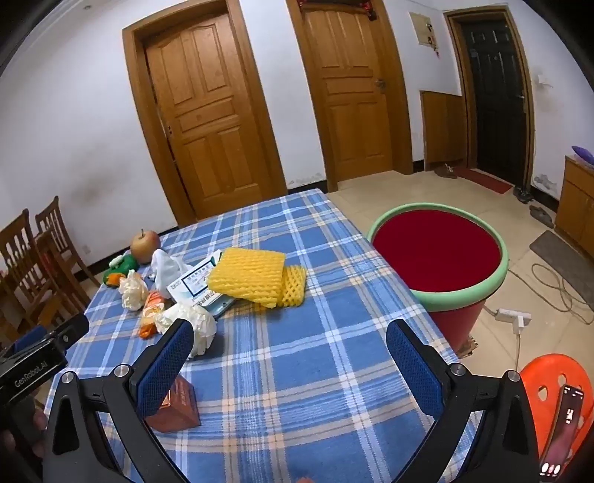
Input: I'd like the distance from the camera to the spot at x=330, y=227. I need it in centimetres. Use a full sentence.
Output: The spot at x=330, y=227 sits 36.9 centimetres from the camera.
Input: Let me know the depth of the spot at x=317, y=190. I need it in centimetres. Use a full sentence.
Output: The spot at x=317, y=190 has a depth from the camera of 53.2 centimetres.
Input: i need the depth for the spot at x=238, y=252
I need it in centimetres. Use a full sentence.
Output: The estimated depth of the spot at x=238, y=252 from the camera is 27.3 centimetres.
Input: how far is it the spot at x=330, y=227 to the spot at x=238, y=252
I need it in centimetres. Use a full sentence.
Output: The spot at x=238, y=252 lies at a distance from the spot at x=330, y=227 of about 16.6 centimetres.
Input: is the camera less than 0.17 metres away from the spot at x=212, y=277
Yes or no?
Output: no
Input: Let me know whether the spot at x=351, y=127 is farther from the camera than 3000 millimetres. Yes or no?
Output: no
